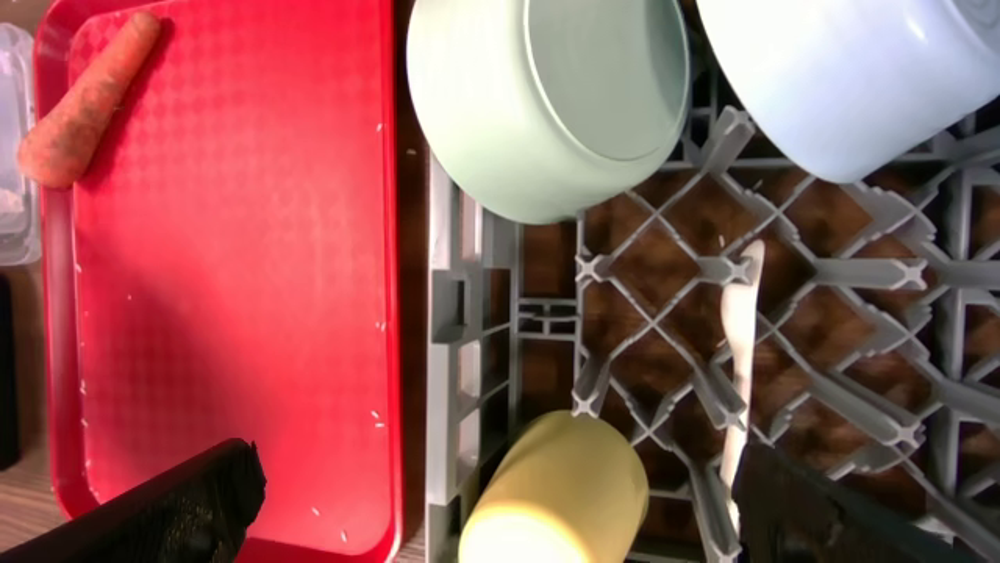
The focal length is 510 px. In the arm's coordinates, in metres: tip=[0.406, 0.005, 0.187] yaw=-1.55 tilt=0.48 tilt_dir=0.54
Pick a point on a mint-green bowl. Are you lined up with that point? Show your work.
Mint-green bowl: at (546, 102)
Where the gripper would land: (579, 341)
Gap right in the image ≈ -0.002 m
Gap up in the image ≈ 0.090 m
Image right, in the arm's axes = (cos(yaw), sin(yaw)) = (cos(-1.55), sin(-1.55)) = (0.021, -1.000)
Image up, in the arm's axes = (-sin(yaw), cos(yaw)) = (1.000, 0.021)
Move = gap right · image right + gap up · image up = -0.002 · (0.021, -1.000) + 0.090 · (1.000, 0.021) = (0.090, 0.004) m
Target = tip + move = (0.406, 0.005) + (0.090, 0.004) = (0.496, 0.009) m
Distance to move = √(0.090² + 0.004²) = 0.090 m
Lined up (within 0.02 m)? 0.090 ≥ 0.02, so no
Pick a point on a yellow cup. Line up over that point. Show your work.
Yellow cup: at (557, 493)
Where the gripper would land: (579, 341)
Gap right in the image ≈ -0.002 m
Gap up in the image ≈ -0.050 m
Image right, in the arm's axes = (cos(yaw), sin(yaw)) = (cos(-1.55), sin(-1.55)) = (0.021, -1.000)
Image up, in the arm's axes = (-sin(yaw), cos(yaw)) = (1.000, 0.021)
Move = gap right · image right + gap up · image up = -0.002 · (0.021, -1.000) + (-0.050) · (1.000, 0.021) = (-0.050, 0.001) m
Target = tip + move = (0.406, 0.005) + (-0.050, 0.001) = (0.356, 0.006) m
Distance to move = √((-0.050)² + 0.001²) = 0.050 m
Lined up before moving (within 0.02 m)? 0.050 ≥ 0.02, so no
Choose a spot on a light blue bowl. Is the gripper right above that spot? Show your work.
Light blue bowl: at (846, 78)
Where the gripper would land: (579, 341)
Gap right in the image ≈ 0.085 m
Gap up in the image ≈ 0.093 m
Image right, in the arm's axes = (cos(yaw), sin(yaw)) = (cos(-1.55), sin(-1.55)) = (0.021, -1.000)
Image up, in the arm's axes = (-sin(yaw), cos(yaw)) = (1.000, 0.021)
Move = gap right · image right + gap up · image up = 0.085 · (0.021, -1.000) + 0.093 · (1.000, 0.021) = (0.095, -0.083) m
Target = tip + move = (0.406, 0.005) + (0.095, -0.083) = (0.501, -0.078) m
Distance to move = √(0.095² + (-0.083)²) = 0.126 m
Lined up (within 0.02 m)? 0.126 ≥ 0.02, so no
